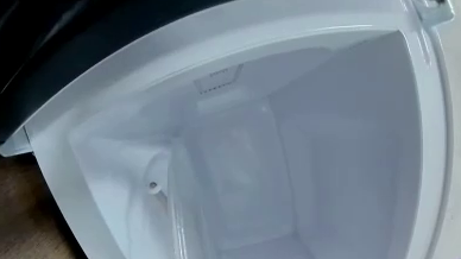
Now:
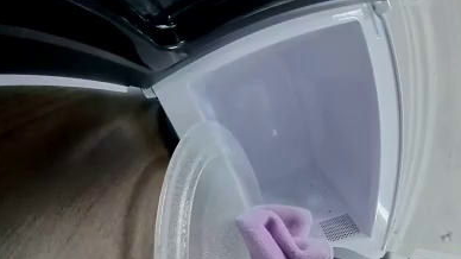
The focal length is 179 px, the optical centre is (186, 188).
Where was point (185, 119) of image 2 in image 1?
[70, 193]
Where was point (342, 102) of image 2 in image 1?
[344, 166]
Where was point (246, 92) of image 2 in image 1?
[221, 140]
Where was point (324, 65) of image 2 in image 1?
[323, 115]
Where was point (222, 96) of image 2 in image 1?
[192, 143]
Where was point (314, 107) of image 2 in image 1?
[303, 166]
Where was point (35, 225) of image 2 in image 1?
moved
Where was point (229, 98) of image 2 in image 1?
[200, 146]
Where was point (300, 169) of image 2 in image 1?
[279, 237]
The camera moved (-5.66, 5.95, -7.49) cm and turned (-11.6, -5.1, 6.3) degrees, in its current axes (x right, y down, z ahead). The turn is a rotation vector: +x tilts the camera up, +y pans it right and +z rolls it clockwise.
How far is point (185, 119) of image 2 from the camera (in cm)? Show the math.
Same point in image 1: (70, 193)
Lens distortion: too large to triangulate
Depth: about 17.1 cm
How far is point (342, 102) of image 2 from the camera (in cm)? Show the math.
Same point in image 1: (344, 166)
Lens distortion: too large to triangulate
Depth: about 21.9 cm
